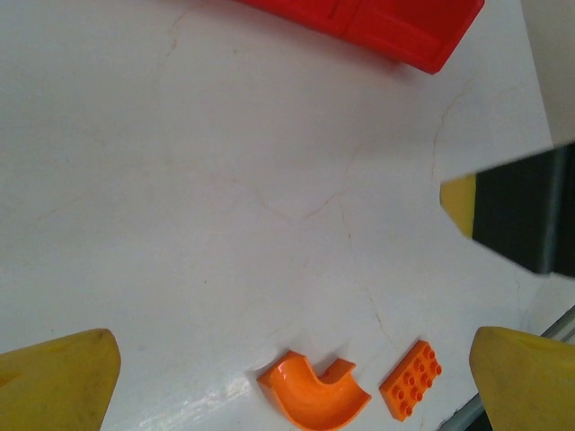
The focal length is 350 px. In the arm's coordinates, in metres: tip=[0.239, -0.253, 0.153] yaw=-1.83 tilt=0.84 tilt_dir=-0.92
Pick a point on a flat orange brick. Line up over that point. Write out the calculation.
Flat orange brick: at (411, 379)
Spot straight below the gripper: (162, 310)
Error right in the image ≈ 0.202 m
Error up in the image ≈ -0.067 m
Image right, in the arm's axes = (cos(yaw), sin(yaw)) = (cos(-1.83), sin(-1.83)) = (-0.256, -0.967)
Image up, in the arm's axes = (-sin(yaw), cos(yaw)) = (0.967, -0.256)
Move = error right × image right + error up × image up = 0.202 × (-0.256, -0.967) + (-0.067) × (0.967, -0.256) = (-0.117, -0.178) m
New position = tip + move = (0.239, -0.253) + (-0.117, -0.178) = (0.122, -0.431) m
Length of the move = √((-0.117)² + (-0.178)²) = 0.213 m
Lined up to begin with (within 0.02 m)? 0.213 ≥ 0.02, so no
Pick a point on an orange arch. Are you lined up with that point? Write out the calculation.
Orange arch: at (315, 395)
Spot straight below the gripper: (162, 310)
Error right in the image ≈ 0.101 m
Error up in the image ≈ -0.061 m
Image right, in the arm's axes = (cos(yaw), sin(yaw)) = (cos(-1.83), sin(-1.83)) = (-0.256, -0.967)
Image up, in the arm's axes = (-sin(yaw), cos(yaw)) = (0.967, -0.256)
Move = error right × image right + error up × image up = 0.101 × (-0.256, -0.967) + (-0.061) × (0.967, -0.256) = (-0.085, -0.082) m
New position = tip + move = (0.239, -0.253) + (-0.085, -0.082) = (0.154, -0.335) m
Length of the move = √((-0.085)² + (-0.082)²) = 0.118 m
Lined up (within 0.02 m)? 0.118 ≥ 0.02, so no
